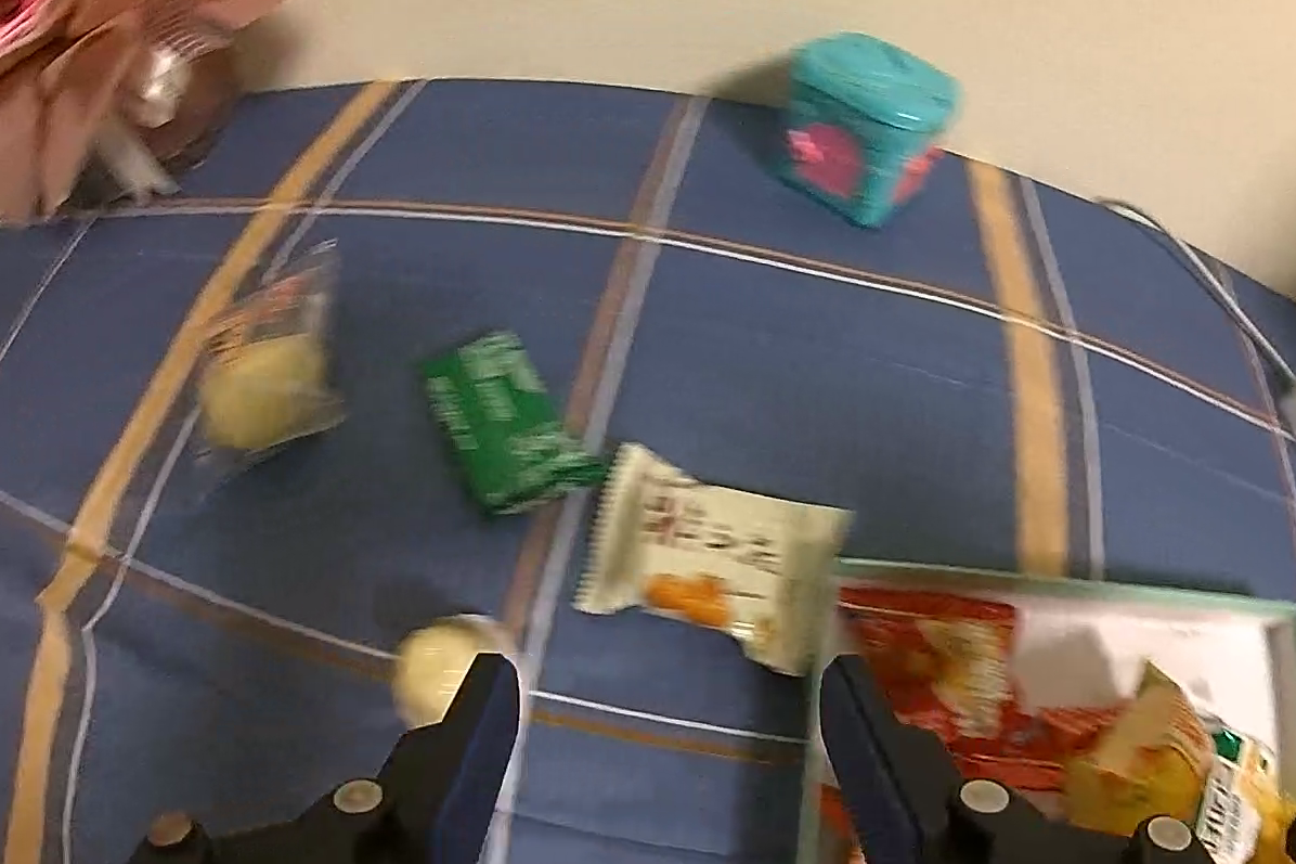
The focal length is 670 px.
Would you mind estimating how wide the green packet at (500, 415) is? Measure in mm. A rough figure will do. 45mm
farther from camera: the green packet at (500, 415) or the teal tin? The teal tin
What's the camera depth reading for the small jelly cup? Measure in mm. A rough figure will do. 195mm
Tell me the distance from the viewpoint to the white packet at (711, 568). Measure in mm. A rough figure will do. 229mm
